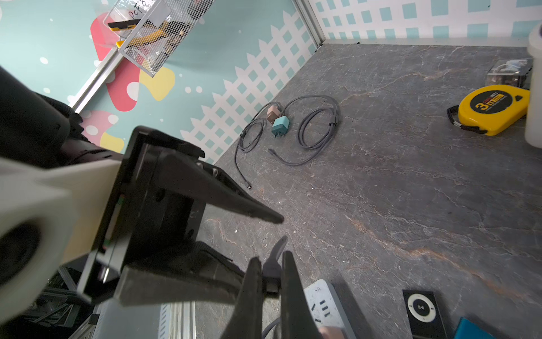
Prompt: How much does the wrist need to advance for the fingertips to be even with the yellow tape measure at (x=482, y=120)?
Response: 17.1 centimeters

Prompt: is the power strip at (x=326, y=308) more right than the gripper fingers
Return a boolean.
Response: true

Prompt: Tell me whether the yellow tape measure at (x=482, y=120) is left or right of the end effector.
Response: right

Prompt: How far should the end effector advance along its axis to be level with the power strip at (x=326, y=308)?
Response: 7.5 centimeters

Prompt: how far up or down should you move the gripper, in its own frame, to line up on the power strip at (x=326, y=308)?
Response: down by 16.9 centimeters

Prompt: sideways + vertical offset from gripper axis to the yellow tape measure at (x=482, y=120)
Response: right by 26.5 centimeters, up by 2.8 centimeters

